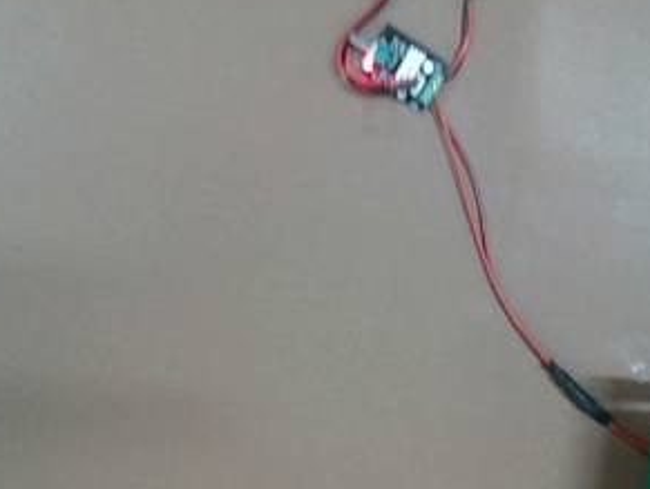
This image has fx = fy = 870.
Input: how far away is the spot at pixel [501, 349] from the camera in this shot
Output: 580 mm
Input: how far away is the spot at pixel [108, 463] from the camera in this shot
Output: 581 mm
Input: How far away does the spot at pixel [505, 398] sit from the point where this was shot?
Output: 582 mm
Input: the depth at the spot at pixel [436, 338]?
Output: 578 mm
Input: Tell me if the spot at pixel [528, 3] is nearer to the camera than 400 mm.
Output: no
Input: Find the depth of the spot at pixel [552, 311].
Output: 578 mm
